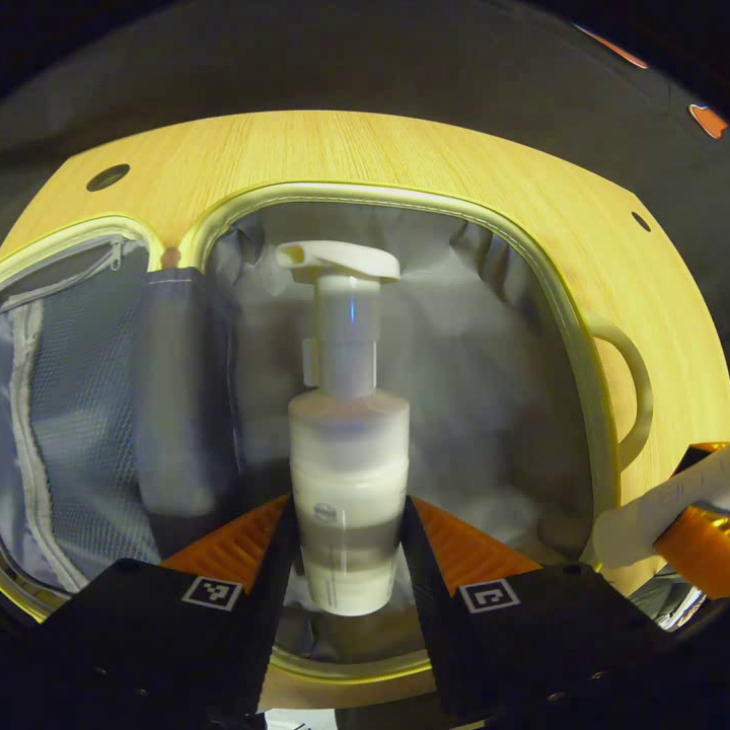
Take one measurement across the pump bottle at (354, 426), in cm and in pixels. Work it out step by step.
Actual size ≈ 4.1 cm
Edges: (289, 431), (408, 423)
Apparent size = √((408 - 289)² + (431 - 423)²) = 119 px
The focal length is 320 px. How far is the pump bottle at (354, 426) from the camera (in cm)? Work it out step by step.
Depth = focal length × actual size / apparent size = 320 × 4.1 / 119 = 11.0 cm
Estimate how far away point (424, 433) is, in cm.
20.1
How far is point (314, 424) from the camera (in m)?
0.103
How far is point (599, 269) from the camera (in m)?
0.309
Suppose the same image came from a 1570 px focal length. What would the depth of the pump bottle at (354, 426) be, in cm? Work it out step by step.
Depth = focal length × actual size / apparent size = 1570 × 4.1 / 119 = 54.1 cm
